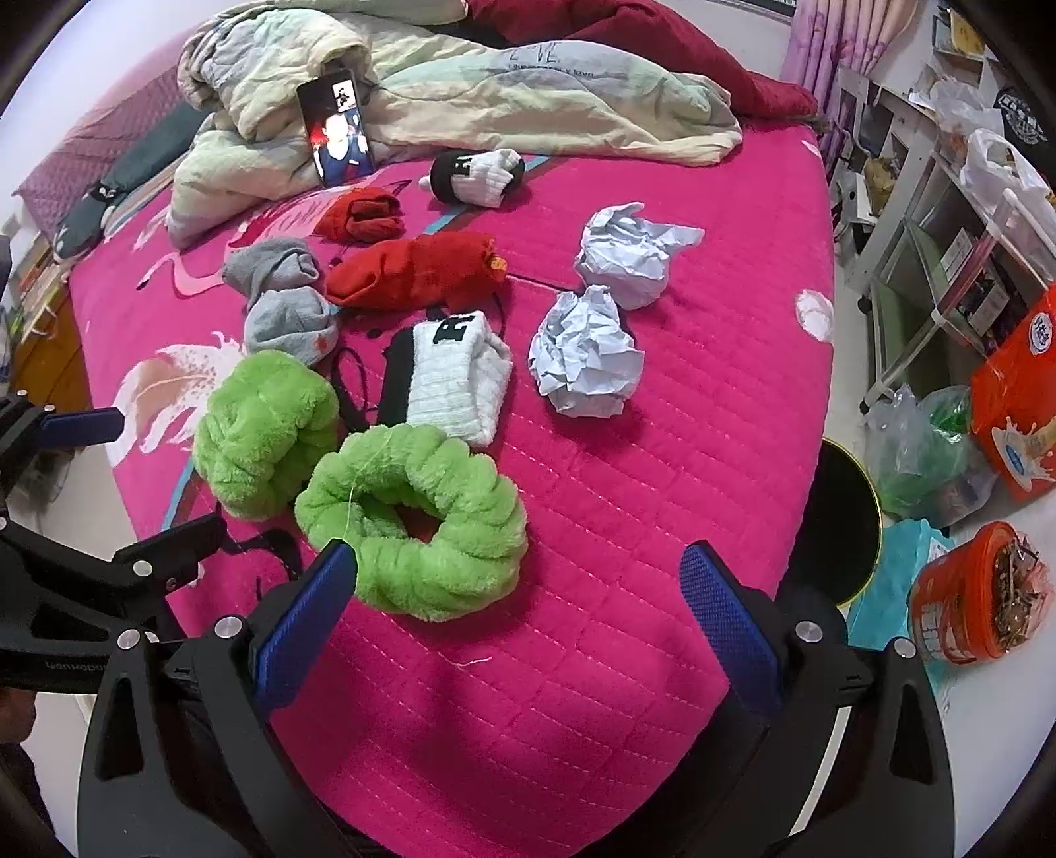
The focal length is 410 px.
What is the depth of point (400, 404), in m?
0.195
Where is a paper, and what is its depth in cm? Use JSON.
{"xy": [585, 362], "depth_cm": 16.3}
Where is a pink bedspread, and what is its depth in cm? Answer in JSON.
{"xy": [519, 728], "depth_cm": 14.6}
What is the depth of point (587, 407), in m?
0.184
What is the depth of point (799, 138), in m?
0.476
